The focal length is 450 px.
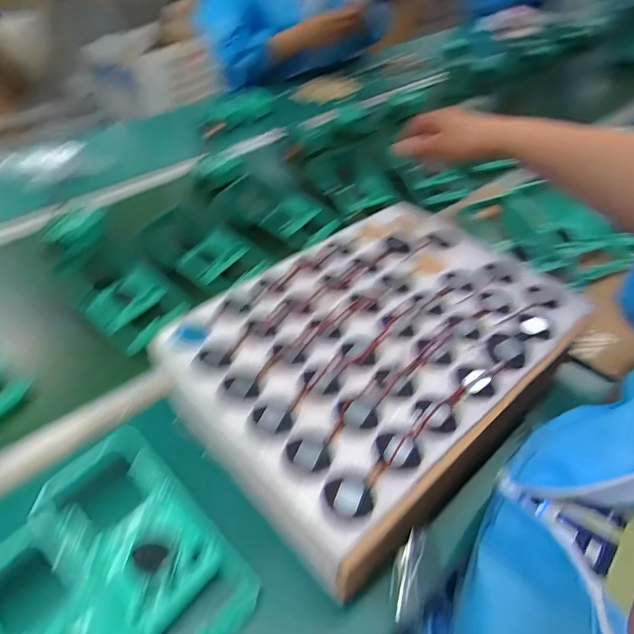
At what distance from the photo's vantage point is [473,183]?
0.78m

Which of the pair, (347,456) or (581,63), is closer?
(347,456)

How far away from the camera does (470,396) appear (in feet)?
1.13

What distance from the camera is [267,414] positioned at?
0.34 m

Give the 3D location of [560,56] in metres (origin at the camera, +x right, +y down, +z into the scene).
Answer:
(0.770, -0.821, 1.415)

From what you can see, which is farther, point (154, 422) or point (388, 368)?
point (154, 422)

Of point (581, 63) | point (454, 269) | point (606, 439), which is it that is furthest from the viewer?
point (581, 63)

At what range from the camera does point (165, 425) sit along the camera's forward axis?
467 millimetres

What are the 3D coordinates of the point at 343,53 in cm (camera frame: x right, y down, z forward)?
(9.0, -89.5, 152.2)

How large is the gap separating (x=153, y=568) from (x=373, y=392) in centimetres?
21.6

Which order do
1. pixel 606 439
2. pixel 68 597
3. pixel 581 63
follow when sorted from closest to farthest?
pixel 606 439 → pixel 68 597 → pixel 581 63

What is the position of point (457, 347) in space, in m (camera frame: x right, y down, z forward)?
(0.119, 0.026, 0.381)

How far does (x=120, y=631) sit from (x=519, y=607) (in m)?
0.27

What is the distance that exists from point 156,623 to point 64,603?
0.240 feet

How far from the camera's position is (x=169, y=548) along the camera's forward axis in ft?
1.16

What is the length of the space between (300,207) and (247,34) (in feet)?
3.25

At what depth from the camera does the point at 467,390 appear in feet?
1.14

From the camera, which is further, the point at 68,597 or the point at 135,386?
the point at 135,386

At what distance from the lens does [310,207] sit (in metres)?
0.72

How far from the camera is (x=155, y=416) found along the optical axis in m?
0.47

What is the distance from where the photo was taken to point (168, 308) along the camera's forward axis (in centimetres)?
57.2

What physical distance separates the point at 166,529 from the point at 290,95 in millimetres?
1184

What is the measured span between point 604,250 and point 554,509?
0.49 meters
